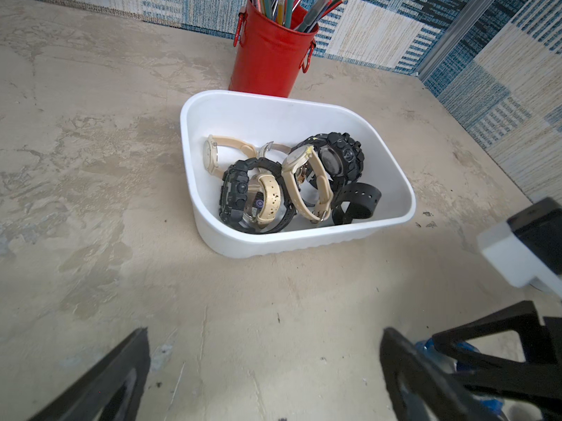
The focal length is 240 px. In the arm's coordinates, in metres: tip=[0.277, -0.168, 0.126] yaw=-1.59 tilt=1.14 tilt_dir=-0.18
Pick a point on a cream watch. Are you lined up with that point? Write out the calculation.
Cream watch: at (304, 155)
Where the gripper would land if lowered straight down: (220, 362)
Offset right in the image ≈ 0.050 m
Offset up in the image ≈ 0.154 m
Image right, in the arm's axes = (cos(yaw), sin(yaw)) = (cos(-1.59), sin(-1.59)) = (-0.019, -1.000)
Image up, in the arm's axes = (-sin(yaw), cos(yaw)) = (1.000, -0.019)
Move = offset right * image right + offset up * image up = 0.050 * (-0.019, -1.000) + 0.154 * (1.000, -0.019) = (0.153, -0.053) m
New position = tip + move = (0.277, -0.168) + (0.153, -0.053) = (0.430, -0.221) m
Length of the move = sqrt(0.153^2 + (-0.053)^2) = 0.162 m
Lined up (within 0.02 m)? 0.162 >= 0.02, so no
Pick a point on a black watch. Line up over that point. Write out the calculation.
Black watch: at (236, 179)
Where the gripper would land if lowered straight down: (220, 362)
Offset right in the image ≈ -0.009 m, ignoring height (the point only appears right of the landing spot because of the viewpoint)
Offset up in the image ≈ 0.124 m
Image right, in the arm's axes = (cos(yaw), sin(yaw)) = (cos(-1.59), sin(-1.59)) = (-0.019, -1.000)
Image up, in the arm's axes = (-sin(yaw), cos(yaw)) = (1.000, -0.019)
Move = offset right * image right + offset up * image up = -0.009 * (-0.019, -1.000) + 0.124 * (1.000, -0.019) = (0.124, 0.007) m
New position = tip + move = (0.277, -0.168) + (0.124, 0.007) = (0.401, -0.161) m
Length of the move = sqrt(0.124^2 + 0.007^2) = 0.124 m
Already lined up (within 0.02 m)? 0.124 >= 0.02, so no
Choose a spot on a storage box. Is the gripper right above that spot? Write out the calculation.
Storage box: at (260, 119)
Where the gripper would land if lowered straight down: (220, 362)
Offset right in the image ≈ 0.013 m
Offset up in the image ≈ 0.223 m
Image right, in the arm's axes = (cos(yaw), sin(yaw)) = (cos(-1.59), sin(-1.59)) = (-0.019, -1.000)
Image up, in the arm's axes = (-sin(yaw), cos(yaw)) = (1.000, -0.019)
Move = offset right * image right + offset up * image up = 0.013 * (-0.019, -1.000) + 0.223 * (1.000, -0.019) = (0.223, -0.017) m
New position = tip + move = (0.277, -0.168) + (0.223, -0.017) = (0.500, -0.185) m
Length of the move = sqrt(0.223^2 + (-0.017)^2) = 0.224 m
Lined up (within 0.02 m)? 0.224 >= 0.02, so no
